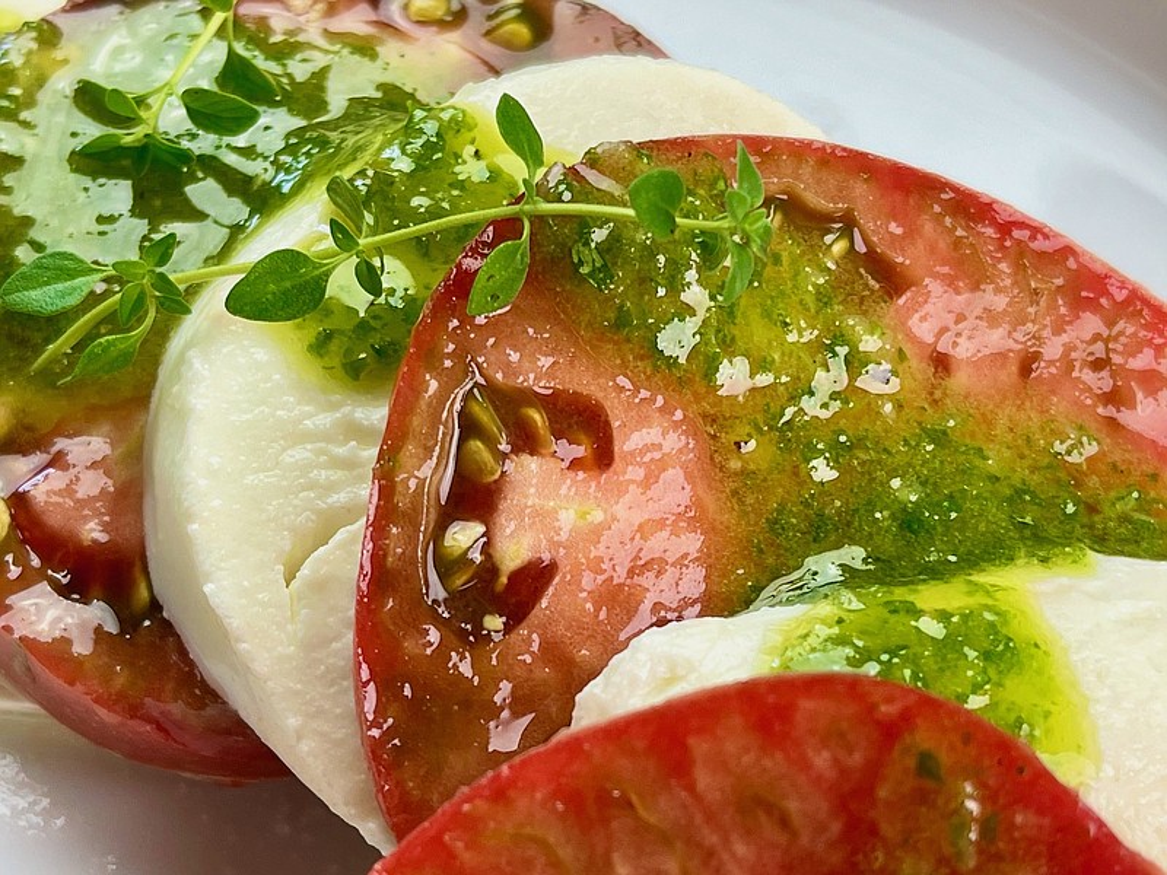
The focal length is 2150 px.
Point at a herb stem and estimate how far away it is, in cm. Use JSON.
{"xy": [445, 225], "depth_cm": 17.1}
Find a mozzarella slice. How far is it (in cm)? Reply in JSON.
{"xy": [321, 442], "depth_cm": 17.5}
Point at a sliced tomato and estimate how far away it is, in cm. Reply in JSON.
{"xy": [515, 541], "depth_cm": 16.4}
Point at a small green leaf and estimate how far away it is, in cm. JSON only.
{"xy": [280, 288], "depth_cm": 16.7}
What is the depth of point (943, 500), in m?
0.174
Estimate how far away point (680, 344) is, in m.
0.173
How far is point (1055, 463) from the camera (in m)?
0.179
